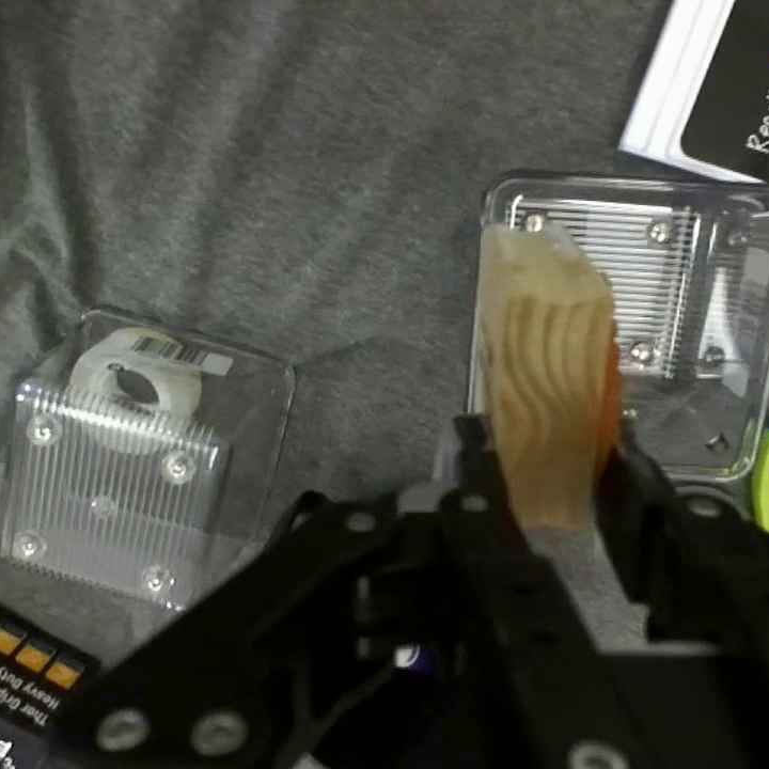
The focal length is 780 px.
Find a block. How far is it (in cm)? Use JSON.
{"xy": [552, 373], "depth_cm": 15.3}
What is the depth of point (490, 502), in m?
0.129
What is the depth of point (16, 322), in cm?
35.5
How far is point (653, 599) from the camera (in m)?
0.140
